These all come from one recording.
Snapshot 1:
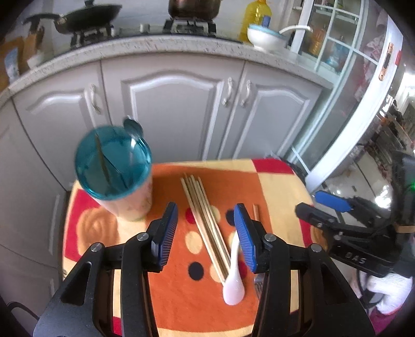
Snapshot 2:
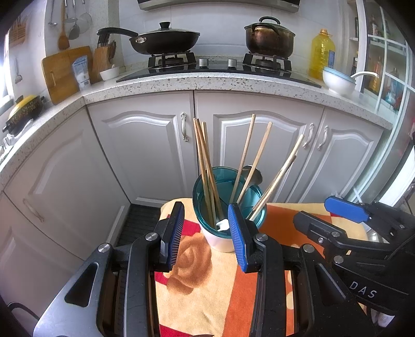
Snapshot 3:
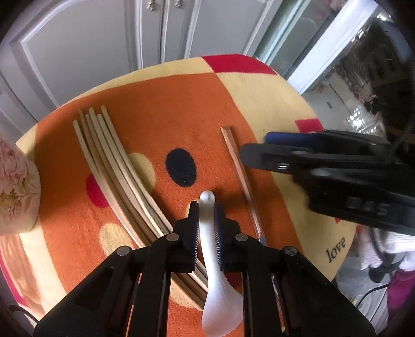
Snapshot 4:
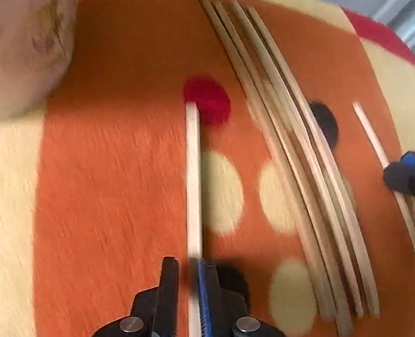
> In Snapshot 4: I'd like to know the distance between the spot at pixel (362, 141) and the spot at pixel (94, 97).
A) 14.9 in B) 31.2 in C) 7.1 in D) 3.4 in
C)
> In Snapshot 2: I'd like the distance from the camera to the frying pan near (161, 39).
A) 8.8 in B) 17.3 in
B)
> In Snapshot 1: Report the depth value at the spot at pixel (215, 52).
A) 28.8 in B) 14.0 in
B)
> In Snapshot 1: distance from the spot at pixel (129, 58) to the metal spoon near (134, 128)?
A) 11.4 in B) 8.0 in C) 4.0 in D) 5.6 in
A)
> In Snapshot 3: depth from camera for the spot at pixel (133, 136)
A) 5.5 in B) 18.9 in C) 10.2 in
A)
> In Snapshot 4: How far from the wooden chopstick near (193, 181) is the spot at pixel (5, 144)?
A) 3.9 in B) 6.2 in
A)
